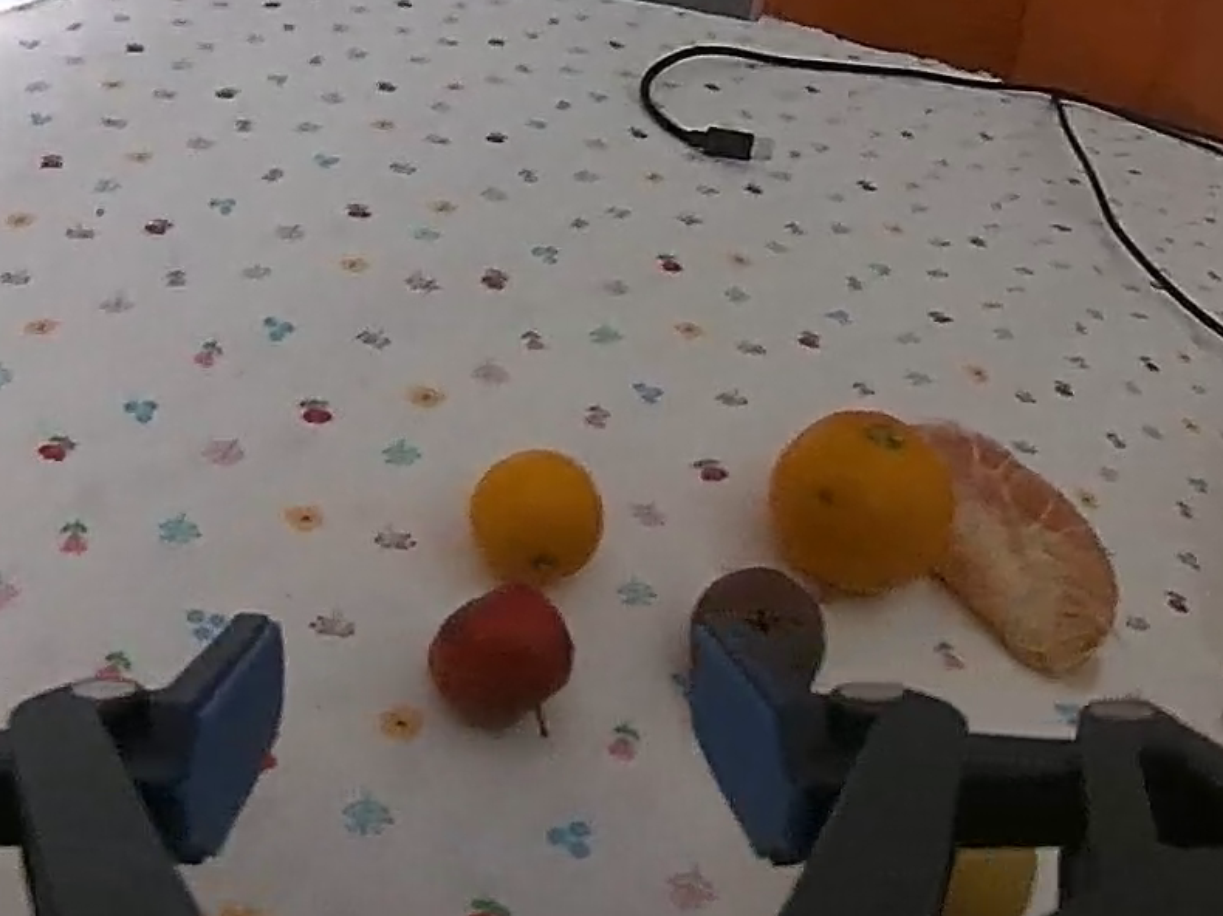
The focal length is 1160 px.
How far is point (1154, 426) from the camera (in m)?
0.317
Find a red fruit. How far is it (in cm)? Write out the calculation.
Position in the image: (502, 655)
Endpoints: (442, 694), (562, 617)
Apparent size = sqrt((562 - 442)**2 + (694 - 617)**2) = 143 px
Actual size ~ 2.3 cm
Distance from the camera = focal length * actual size / apparent size = 1160 * 2.3 / 143 = 18.7 cm
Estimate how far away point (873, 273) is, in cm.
35.2
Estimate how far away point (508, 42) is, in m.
0.440
